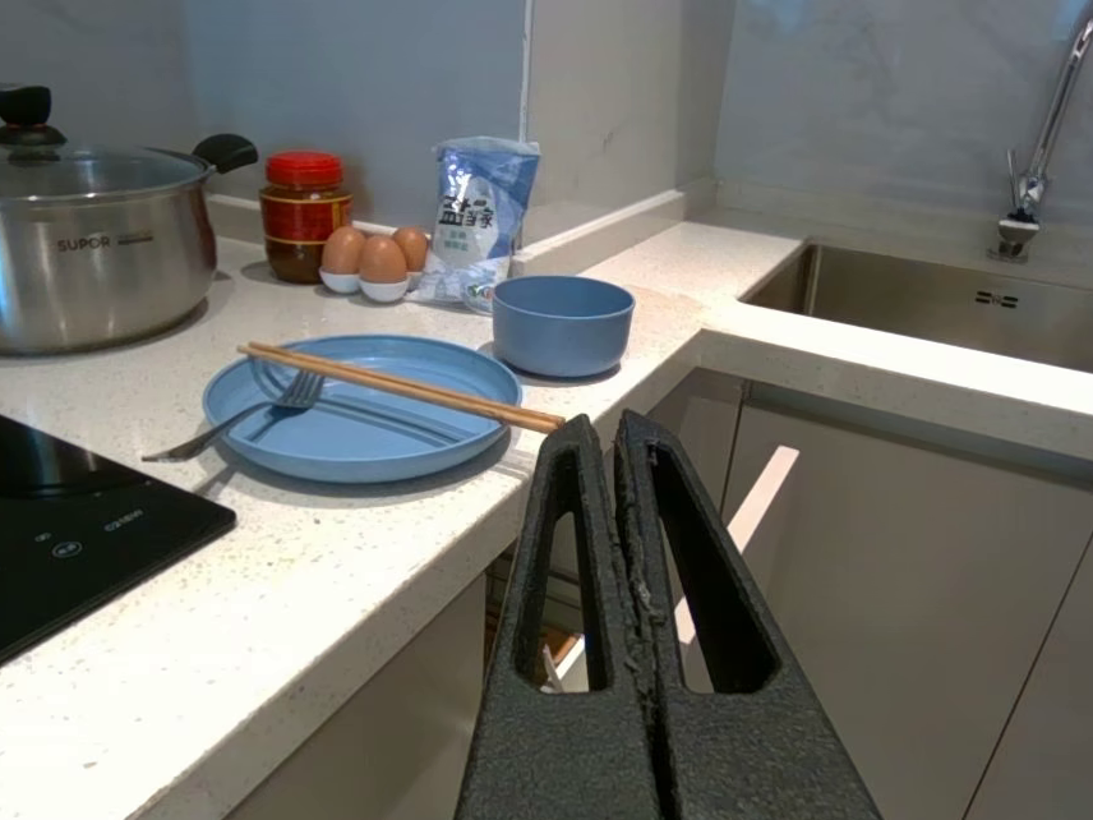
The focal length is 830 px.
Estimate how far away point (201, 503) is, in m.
0.450
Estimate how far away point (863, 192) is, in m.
1.221
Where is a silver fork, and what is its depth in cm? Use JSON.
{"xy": [301, 392], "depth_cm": 57.4}
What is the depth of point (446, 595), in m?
0.458
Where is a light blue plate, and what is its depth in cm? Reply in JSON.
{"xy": [359, 415], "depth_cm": 56.0}
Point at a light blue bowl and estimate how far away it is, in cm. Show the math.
Pixel: (562, 325)
Edges: (493, 328), (630, 328)
Apparent size = 630 - 493 = 137 px
Actual size ≈ 10.6 cm
Depth = focal length · actual size / apparent size = 830 · 10.6 / 137 = 64.2 cm
